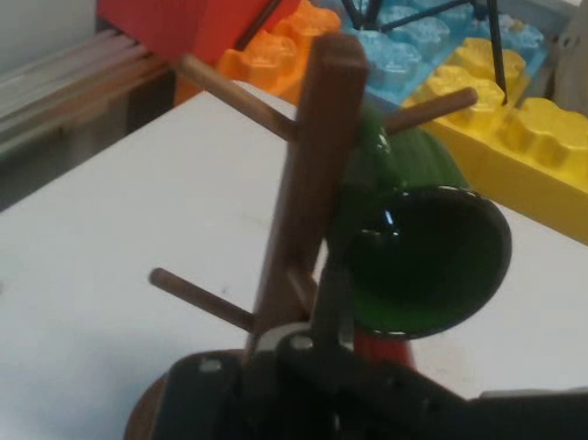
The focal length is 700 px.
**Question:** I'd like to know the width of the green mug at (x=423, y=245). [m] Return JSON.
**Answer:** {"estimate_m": 0.08}

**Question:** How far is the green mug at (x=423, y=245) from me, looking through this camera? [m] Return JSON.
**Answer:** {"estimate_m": 0.39}

